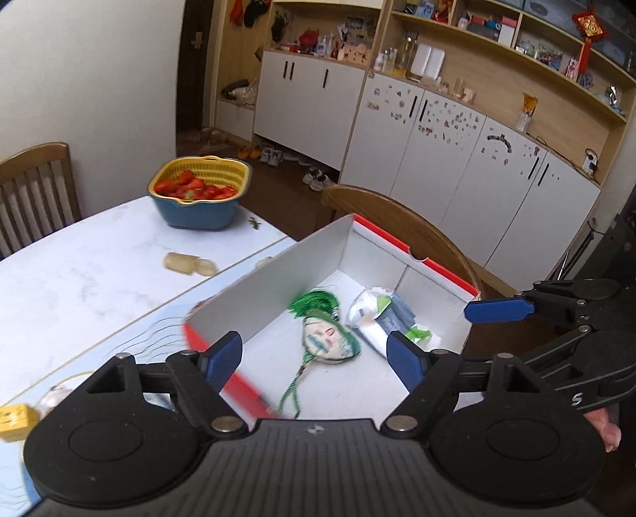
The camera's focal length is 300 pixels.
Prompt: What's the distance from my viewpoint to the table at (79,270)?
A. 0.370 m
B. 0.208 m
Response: A. 0.370 m

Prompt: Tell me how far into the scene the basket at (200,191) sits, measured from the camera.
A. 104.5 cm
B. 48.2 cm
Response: B. 48.2 cm

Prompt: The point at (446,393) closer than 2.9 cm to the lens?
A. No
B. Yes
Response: A. No

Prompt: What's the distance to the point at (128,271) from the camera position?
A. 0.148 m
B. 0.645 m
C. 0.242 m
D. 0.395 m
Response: D. 0.395 m

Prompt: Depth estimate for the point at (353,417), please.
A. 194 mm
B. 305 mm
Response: B. 305 mm

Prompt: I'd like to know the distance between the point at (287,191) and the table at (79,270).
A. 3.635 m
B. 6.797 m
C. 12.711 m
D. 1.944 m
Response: D. 1.944 m

